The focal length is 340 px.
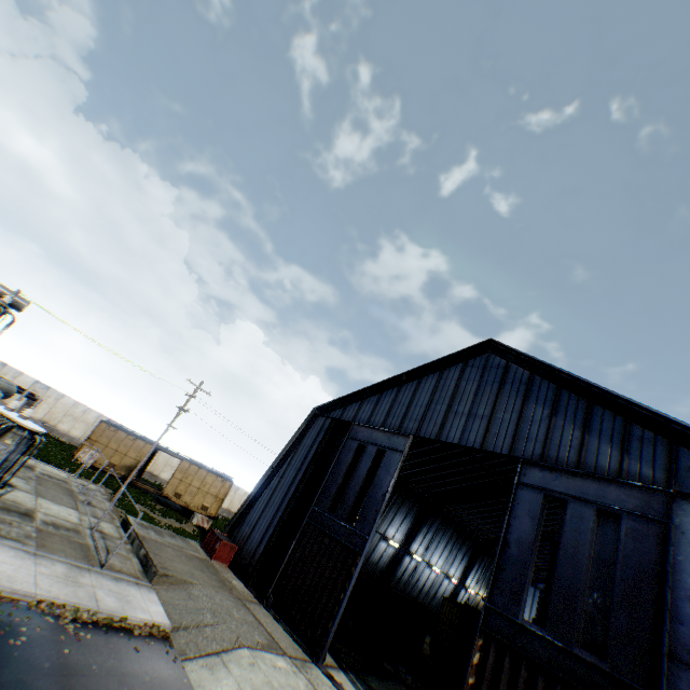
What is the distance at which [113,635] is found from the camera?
33.7 ft

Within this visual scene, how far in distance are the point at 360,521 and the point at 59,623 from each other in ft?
38.3

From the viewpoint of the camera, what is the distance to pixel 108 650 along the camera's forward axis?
9555mm

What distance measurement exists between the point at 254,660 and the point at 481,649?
301 inches

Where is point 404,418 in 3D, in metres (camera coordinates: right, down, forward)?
(3.46, 4.26, 19.92)

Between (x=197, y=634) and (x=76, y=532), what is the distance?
7.48 m

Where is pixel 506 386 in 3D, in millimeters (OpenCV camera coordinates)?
(8044, 2072, 17219)

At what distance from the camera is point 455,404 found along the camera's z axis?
1839 cm

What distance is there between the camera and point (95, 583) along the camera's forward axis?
12008mm

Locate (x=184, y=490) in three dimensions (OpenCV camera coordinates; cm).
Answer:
(-1431, 1296, 3084)

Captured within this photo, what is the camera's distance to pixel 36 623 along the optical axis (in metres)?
9.05

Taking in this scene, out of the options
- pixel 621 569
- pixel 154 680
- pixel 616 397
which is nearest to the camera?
pixel 154 680

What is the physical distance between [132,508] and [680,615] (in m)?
28.3

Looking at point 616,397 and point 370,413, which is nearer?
point 616,397

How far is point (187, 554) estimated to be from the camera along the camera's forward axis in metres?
18.6

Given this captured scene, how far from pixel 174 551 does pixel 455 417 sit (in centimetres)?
1619

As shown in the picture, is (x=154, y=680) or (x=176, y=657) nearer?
(x=154, y=680)

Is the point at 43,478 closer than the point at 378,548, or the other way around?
the point at 43,478

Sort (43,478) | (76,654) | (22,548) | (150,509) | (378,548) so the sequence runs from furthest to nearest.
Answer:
(378,548) > (150,509) > (43,478) > (22,548) > (76,654)

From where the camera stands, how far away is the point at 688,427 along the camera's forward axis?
38.1 ft

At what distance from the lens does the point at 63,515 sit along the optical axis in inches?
633

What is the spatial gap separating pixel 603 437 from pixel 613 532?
3.41 metres

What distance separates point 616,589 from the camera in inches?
410
